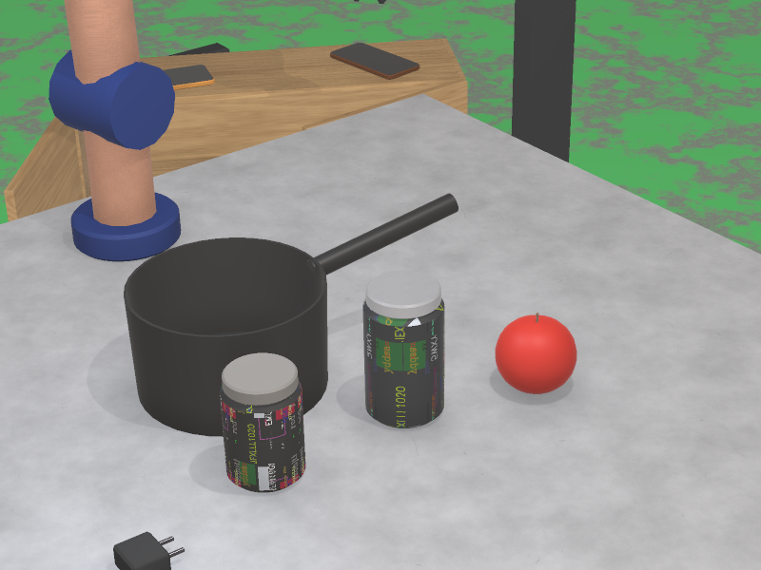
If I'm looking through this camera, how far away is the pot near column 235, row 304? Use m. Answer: 1.64 meters
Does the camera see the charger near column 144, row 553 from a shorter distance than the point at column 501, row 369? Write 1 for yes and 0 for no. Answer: 1
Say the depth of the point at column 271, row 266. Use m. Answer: 1.61 meters
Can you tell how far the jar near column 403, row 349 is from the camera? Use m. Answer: 1.45 meters
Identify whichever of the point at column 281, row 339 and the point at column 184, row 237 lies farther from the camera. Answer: the point at column 184, row 237
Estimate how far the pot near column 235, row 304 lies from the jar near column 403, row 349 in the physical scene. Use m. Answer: 0.26 meters
